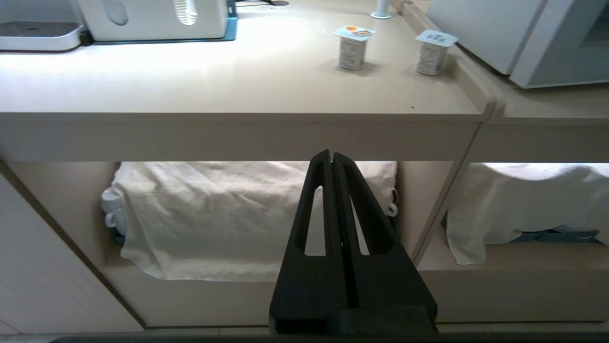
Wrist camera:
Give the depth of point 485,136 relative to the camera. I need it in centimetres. 51.5 cm or so.
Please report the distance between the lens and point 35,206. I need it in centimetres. It's about 60.0 cm away.
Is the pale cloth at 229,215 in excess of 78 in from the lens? Nope
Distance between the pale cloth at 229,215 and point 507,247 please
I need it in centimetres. 79.0 cm or so.
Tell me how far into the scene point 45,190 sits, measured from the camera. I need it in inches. About 24.5 in from the camera.
